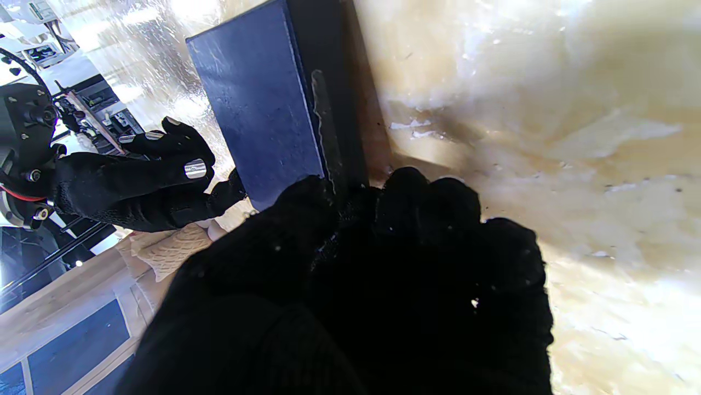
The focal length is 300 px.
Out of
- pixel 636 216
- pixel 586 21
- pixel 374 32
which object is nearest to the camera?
pixel 586 21

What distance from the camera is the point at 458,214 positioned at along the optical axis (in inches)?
3.73

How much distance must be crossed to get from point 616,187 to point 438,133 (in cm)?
6.5

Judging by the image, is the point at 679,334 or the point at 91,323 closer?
the point at 679,334

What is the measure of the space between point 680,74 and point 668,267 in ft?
0.226

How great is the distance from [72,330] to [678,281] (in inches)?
42.73

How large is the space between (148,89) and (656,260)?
57.4 centimetres

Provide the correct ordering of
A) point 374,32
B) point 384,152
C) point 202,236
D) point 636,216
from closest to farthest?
point 636,216, point 374,32, point 384,152, point 202,236

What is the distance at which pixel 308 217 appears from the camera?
0.284ft

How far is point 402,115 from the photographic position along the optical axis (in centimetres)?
14.1

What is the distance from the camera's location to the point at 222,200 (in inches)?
10.19

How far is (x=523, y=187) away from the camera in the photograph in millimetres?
122

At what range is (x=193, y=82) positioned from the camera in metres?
0.305

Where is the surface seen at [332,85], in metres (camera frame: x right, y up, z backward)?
(-0.006, 0.049, -0.125)

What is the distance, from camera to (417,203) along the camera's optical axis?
104mm

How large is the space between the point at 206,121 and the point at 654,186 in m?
0.384

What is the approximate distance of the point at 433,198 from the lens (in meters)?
0.100

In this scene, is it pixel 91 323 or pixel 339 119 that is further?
pixel 91 323

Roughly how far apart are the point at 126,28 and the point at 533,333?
478 mm

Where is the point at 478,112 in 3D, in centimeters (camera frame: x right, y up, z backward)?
(5.0, 3.5, -11.5)

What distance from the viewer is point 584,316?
142mm

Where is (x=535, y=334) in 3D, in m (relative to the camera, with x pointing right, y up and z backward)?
(0.054, -0.038, -0.085)

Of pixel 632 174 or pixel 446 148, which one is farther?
pixel 446 148
